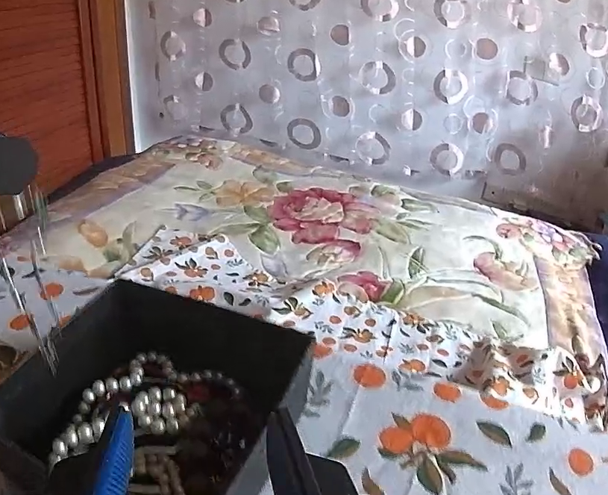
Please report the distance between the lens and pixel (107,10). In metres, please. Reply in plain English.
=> The distance between the camera and pixel (107,10) comes out to 1.83 m.
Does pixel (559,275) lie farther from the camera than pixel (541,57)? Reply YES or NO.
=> NO
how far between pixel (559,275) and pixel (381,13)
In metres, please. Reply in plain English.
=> As the crow flies, pixel (559,275) to pixel (381,13) is 1.30 m.
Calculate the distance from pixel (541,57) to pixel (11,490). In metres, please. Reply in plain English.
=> The direct distance between pixel (541,57) and pixel (11,490) works out to 2.09 m.
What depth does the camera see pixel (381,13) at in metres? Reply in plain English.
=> The camera is separated from pixel (381,13) by 1.76 m.
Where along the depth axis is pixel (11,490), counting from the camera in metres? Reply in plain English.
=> The distance between the lens and pixel (11,490) is 0.18 m.
